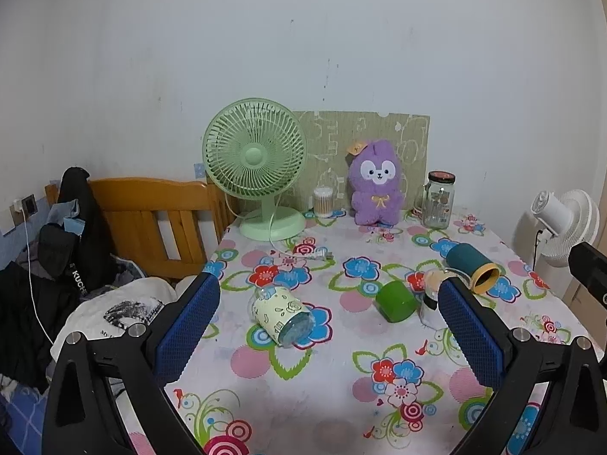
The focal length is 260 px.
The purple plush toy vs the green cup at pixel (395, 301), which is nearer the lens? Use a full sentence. Weighing the purple plush toy against the green cup at pixel (395, 301) for camera distance, the nearer is the green cup.
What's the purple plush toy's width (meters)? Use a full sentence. The width across the purple plush toy works out to 0.136 meters.
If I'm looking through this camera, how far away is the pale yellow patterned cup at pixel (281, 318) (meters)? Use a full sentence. The camera's distance to the pale yellow patterned cup at pixel (281, 318) comes out to 0.309 meters.
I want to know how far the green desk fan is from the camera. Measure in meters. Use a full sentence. Relative to the camera, the green desk fan sits at a depth of 0.503 meters.
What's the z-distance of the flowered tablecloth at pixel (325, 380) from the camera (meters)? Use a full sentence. From where the picture was taken, the flowered tablecloth is about 0.274 meters away.
